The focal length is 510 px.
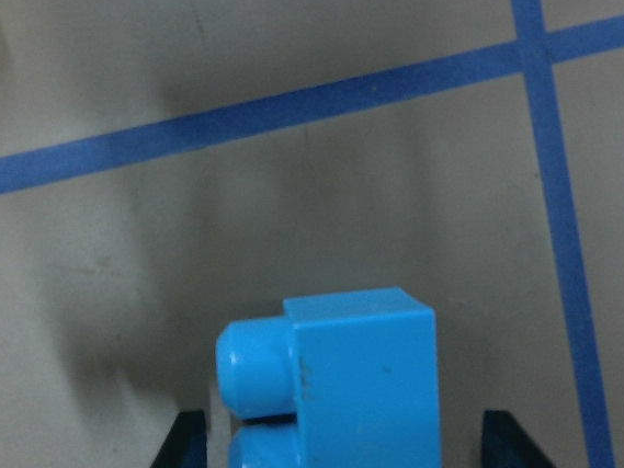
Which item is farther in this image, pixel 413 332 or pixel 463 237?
pixel 463 237

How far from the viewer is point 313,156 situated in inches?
6.08

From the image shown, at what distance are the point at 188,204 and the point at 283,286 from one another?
3.8 cm

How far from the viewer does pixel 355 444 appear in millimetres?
131

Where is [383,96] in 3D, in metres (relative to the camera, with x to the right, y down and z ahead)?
(0.022, -0.042, 0.155)

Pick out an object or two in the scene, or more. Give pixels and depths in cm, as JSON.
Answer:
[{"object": "blue brick", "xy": [340, 403], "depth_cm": 13.0}]

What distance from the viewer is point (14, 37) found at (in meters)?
0.140

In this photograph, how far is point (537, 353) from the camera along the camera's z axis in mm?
171

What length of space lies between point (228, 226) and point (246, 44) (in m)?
0.053

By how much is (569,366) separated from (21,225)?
0.180 m

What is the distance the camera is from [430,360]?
13.2cm

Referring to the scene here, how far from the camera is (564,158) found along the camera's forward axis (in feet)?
0.543

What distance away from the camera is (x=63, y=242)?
0.147 metres

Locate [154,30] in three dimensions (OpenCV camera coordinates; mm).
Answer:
(-45, -58, 144)

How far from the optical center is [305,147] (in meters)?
0.154

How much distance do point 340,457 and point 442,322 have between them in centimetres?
5.7

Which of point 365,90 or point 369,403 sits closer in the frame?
point 369,403
